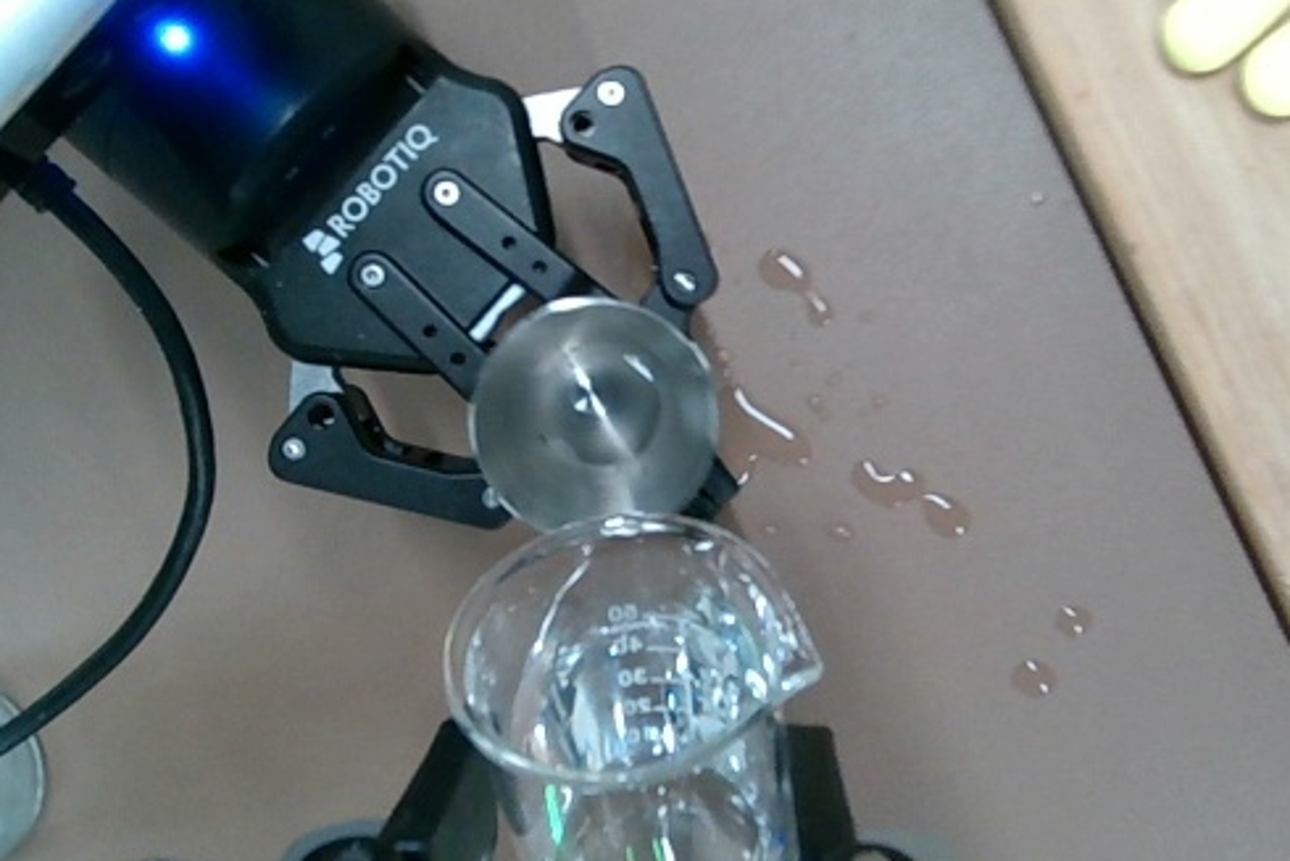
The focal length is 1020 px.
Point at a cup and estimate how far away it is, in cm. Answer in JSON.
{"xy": [630, 654], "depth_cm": 15.0}
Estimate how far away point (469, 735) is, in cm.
14.3
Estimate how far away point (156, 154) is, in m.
0.177
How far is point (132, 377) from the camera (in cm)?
35.4
